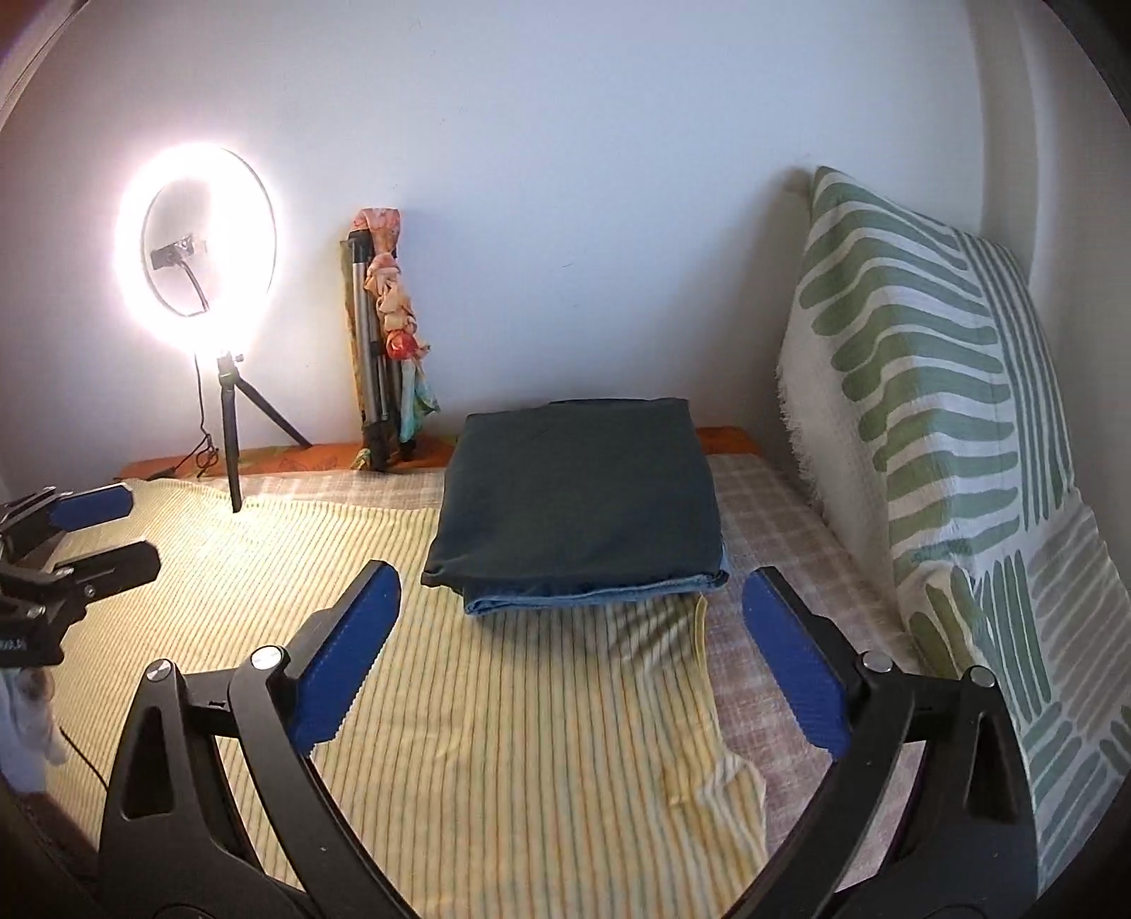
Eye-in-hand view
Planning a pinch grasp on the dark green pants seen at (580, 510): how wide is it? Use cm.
24.8 cm.
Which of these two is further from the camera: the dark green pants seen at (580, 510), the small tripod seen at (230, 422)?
The small tripod.
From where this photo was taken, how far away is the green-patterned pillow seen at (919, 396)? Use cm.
34.1 cm.
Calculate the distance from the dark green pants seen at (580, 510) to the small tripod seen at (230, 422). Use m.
0.455 m.
